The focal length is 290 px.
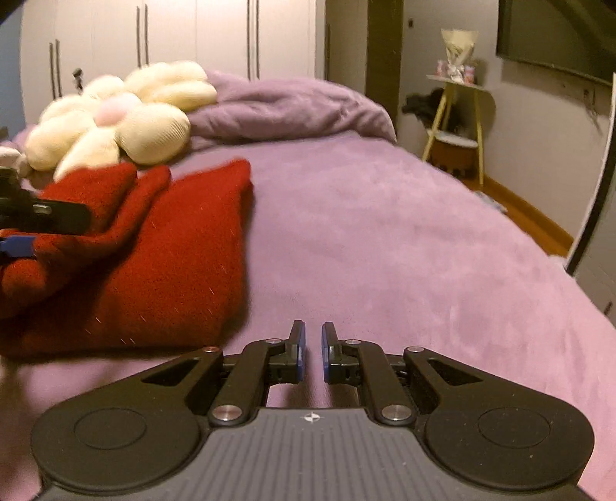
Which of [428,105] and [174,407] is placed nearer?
[174,407]

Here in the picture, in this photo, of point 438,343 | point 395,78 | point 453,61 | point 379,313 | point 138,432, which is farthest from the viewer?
point 395,78

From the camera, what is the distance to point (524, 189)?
142.2 centimetres

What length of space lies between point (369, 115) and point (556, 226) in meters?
1.450

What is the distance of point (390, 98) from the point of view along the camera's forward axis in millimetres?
2790

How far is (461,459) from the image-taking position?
38mm

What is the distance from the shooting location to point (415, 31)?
197.2cm

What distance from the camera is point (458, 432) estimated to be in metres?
0.046

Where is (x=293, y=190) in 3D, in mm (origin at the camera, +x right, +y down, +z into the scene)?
(-24, -89, 361)

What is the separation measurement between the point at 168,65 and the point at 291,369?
93.7 centimetres

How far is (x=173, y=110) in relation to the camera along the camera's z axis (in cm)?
48.5

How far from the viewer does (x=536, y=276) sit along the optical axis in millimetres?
216

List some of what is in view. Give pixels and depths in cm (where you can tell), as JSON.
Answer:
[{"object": "small side table", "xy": [452, 85]}, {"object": "wall screen", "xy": [558, 34]}, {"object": "bunched purple duvet", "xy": [292, 103], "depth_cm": 55.2}, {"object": "cream flower-shaped plush pillow", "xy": [120, 115], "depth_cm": 50.9}, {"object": "garment", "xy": [154, 262], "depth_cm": 16.7}]

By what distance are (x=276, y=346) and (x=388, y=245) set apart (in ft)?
0.615

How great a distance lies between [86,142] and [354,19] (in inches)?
146.81

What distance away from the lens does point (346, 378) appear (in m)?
0.093

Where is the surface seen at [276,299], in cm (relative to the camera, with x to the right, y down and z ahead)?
(-2.6, 2.9, 20.7)

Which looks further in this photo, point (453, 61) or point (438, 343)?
point (453, 61)
